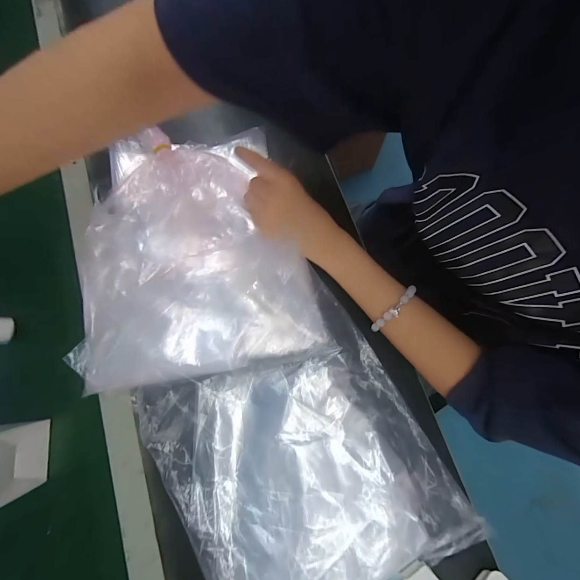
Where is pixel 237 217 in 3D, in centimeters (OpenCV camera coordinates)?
(-6.1, -8.4, 30.6)

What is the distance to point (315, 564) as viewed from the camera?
234 mm

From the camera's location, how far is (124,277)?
0.282 meters

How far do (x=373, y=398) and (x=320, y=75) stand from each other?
11.80 inches

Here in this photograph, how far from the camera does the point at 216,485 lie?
0.264 meters

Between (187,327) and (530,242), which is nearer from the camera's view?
(530,242)

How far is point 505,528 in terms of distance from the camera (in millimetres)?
1102

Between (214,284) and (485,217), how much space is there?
10.11 inches

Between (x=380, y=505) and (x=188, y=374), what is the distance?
22.2 centimetres

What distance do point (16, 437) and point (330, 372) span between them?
0.309 m

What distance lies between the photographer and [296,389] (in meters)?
0.279

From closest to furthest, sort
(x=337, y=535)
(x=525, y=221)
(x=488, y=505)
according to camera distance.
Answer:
(x=525, y=221)
(x=337, y=535)
(x=488, y=505)

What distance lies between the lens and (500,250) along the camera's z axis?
224 millimetres

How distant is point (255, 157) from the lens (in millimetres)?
271

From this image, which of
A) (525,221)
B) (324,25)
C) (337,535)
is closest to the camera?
(324,25)

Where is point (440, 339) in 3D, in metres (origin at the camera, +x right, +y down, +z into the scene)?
(0.152, 0.050, 0.269)

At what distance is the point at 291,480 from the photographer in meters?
0.258

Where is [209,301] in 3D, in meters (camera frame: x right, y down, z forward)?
(-0.084, 0.012, 0.277)

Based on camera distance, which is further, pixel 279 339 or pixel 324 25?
pixel 279 339

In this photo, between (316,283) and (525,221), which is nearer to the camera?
(525,221)

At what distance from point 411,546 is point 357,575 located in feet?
0.186

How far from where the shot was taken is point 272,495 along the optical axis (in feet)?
0.846

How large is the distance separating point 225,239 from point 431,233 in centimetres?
21.7
